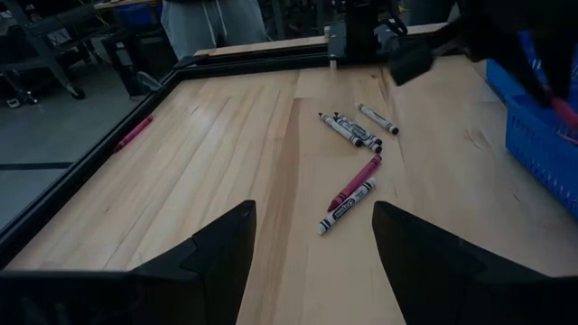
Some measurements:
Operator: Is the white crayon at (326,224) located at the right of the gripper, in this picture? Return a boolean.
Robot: True
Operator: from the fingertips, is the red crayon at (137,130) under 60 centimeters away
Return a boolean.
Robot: True
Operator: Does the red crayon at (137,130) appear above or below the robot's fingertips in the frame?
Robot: Above
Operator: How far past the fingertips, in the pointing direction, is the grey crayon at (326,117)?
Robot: Around 29.3 centimeters
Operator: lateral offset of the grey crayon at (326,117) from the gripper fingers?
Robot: 3.6 centimeters to the right
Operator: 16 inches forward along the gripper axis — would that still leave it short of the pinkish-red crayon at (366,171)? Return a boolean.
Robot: False
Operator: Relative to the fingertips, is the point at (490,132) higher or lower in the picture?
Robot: Higher
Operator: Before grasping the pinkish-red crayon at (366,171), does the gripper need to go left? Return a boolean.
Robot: False
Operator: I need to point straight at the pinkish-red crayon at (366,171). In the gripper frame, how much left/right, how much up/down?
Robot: 6.6 centimeters to the right, 5.4 centimeters down
